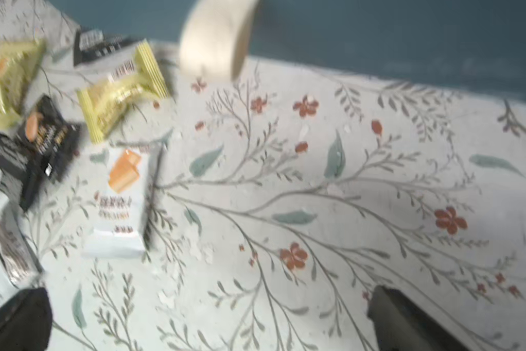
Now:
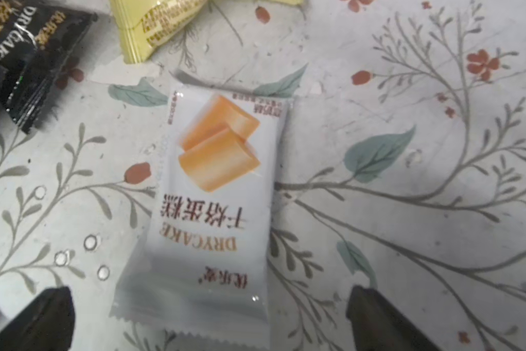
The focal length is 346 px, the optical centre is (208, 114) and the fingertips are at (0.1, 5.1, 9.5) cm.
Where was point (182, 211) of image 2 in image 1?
[107, 203]
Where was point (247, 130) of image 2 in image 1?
[136, 161]
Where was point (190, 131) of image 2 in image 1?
[112, 168]
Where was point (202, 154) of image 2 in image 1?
[117, 177]
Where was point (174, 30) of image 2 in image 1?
[111, 123]
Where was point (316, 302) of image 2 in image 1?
[173, 241]
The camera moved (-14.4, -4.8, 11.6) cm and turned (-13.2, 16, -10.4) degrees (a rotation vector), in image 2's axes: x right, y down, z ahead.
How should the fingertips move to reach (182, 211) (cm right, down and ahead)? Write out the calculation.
In image 1: (107, 203)
Lens distortion: small
Corrected for the turn = (107, 203) rotated by (13.2, -16, 10.4) degrees = (-15, 97)
Shift in x = -15 - 182 = -197 px
Pixels from centre = -15 - 208 = -223 px
Depth = (focal length * move right - pixels from centre * move ahead) / shift = (346 * (-14.4) - (-223) * 11.6) / (-197) = (-4982.4 - (-2586.8)) / (-197) = -2395.6 / (-197) = 12.2 cm
Right of the camera ≈ -0.9 cm
Down from the camera ≈ 3.2 cm
Offset = (right, down, depth) - fingertips = (-0.9, 3.2, 12.2) - (0.1, 5.1, 9.5) = (-1.0, -1.9, 2.7) cm
Would closing now pinch that exact spot? no
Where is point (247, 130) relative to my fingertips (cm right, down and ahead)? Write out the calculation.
In image 1: (136, 161)
Lens distortion: small
Corrected for the turn = (136, 161) rotated by (13.2, -16, 10.4) degrees = (25, 57)
Shift in x = 25 - 247 = -222 px
Pixels from centre = 25 - 208 = -183 px
Depth = (focal length * move right - pixels from centre * move ahead) / shift = (346 * (-14.4) - (-183) * 11.6) / (-222) = (-4982.4 - (-2122.8)) / (-222) = -2859.6 / (-222) = 12.9 cm
Right of the camera = (x - centre x) * depth / focal length = (247 - 208) * 12.9 / 346 = 1.5 cm
Down from the camera = (y - centre y) * depth / focal length = (130 - 114) * 12.9 / 346 = 0.6 cm
Offset = (right, down, depth) - fingertips = (1.5, 0.6, 12.9) - (0.1, 5.1, 9.5) = (1.4, -4.5, 3.4) cm
Would closing now pinch that exact spot? no
